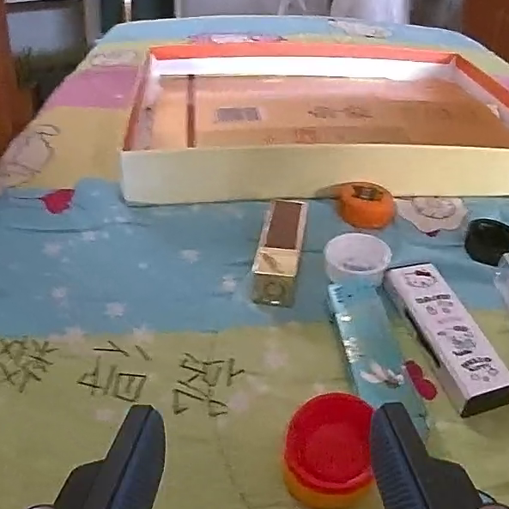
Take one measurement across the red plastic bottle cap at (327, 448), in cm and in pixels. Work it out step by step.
Physical span ~ 3.1 cm
Endpoints: (327, 494), (329, 393)
Span in pixels = sqrt((329 - 327)**2 + (494 - 393)**2) = 101 px
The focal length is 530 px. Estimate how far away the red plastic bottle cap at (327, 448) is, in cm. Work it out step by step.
Distance from the camera = focal length * physical span / span in pixels = 530 * 3.1 / 101 = 16.3 cm
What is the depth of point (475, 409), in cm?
18.3
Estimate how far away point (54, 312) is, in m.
0.22
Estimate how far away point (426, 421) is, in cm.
17.2
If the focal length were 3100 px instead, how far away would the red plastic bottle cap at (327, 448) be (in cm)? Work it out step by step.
Distance from the camera = focal length * physical span / span in pixels = 3100 * 3.1 / 101 = 95.1 cm
